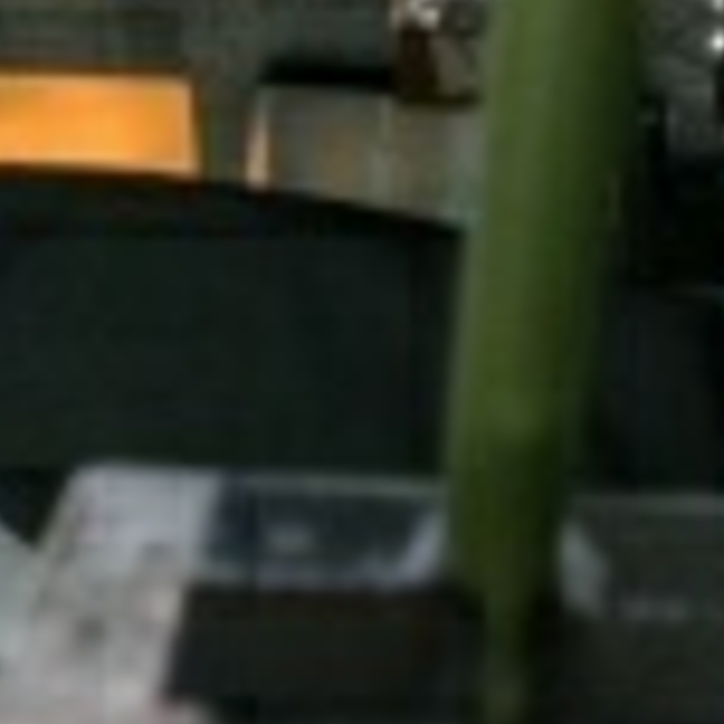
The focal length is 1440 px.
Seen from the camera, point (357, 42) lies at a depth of 2.06 metres.
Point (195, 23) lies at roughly 2.06 metres from the camera.
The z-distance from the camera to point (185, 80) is 2.12 metres.
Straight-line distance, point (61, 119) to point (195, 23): 0.24 metres.
